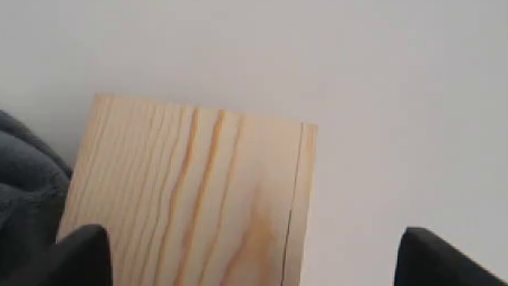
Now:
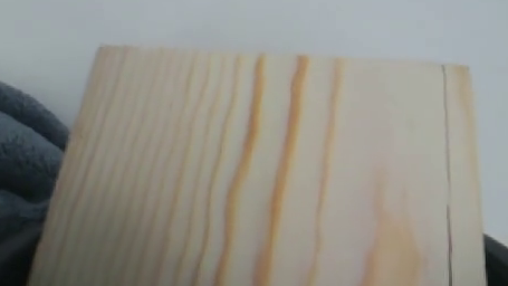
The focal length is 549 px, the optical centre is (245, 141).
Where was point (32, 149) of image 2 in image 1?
[19, 153]
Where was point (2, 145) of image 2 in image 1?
out of view
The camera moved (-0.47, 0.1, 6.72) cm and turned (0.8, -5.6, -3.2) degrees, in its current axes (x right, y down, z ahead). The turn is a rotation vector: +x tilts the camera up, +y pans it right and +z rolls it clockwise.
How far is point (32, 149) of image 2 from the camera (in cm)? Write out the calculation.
In image 1: (19, 153)
Lens distortion: small
With the camera's turn undone = (19, 153) rotated by (-0.8, 5.6, 3.2) degrees = (79, 149)
Parallax in x = 79 - 32 = 47 px
Pixels from centre = 79 - 245 = -166 px
Depth = (focal length × move right - pixels from centre × move ahead) / parallax = (549 × (-0.47) - (-166) × 6.72) / 47 = (-258.03 - (-1115.52)) / 47 = 857.49 / 47 = 18.2 cm
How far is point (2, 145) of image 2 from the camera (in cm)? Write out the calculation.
In image 1: out of view, so can't triangulate
Depth ≈ 17.8 cm
